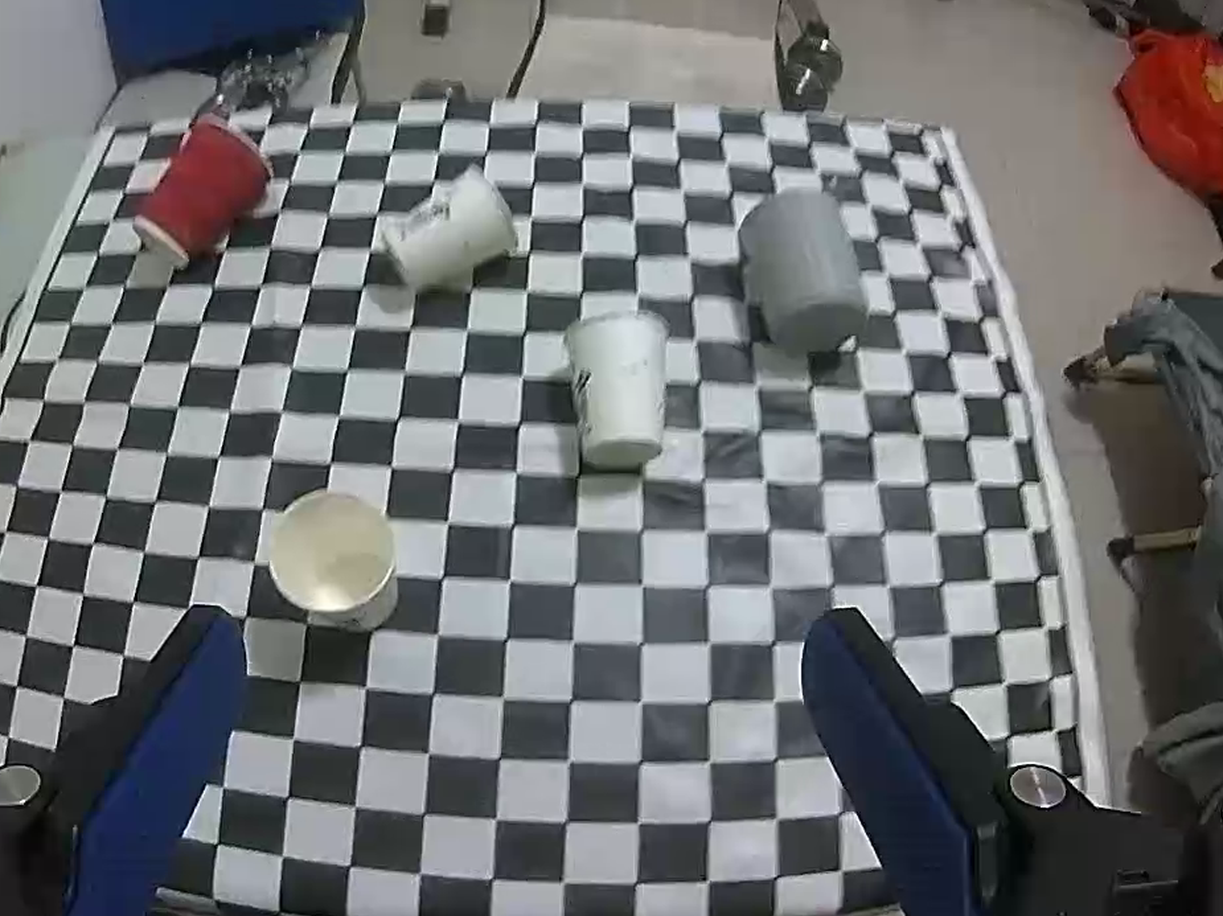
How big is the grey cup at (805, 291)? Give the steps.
Physical size ≈ 12.4 cm
Endpoints: (776, 194), (823, 351)
Size in the image = √((823 - 776)² + (351 - 194)²) = 164 px
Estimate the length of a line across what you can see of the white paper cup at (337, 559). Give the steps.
Physical size ≈ 7.5 cm
Endpoints: (267, 550), (396, 568)
Size in the image = √((396 - 267)² + (568 - 550)²) = 130 px
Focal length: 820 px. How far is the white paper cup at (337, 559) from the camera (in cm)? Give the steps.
Depth = focal length · physical size / size in the image = 820 · 7.5 / 130 = 47.3 cm
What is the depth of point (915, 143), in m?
0.723
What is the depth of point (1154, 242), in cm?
161.1
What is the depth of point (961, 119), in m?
1.788
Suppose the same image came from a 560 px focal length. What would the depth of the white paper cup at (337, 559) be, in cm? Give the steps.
Depth = focal length · physical size / size in the image = 560 · 7.5 / 130 = 32.3 cm
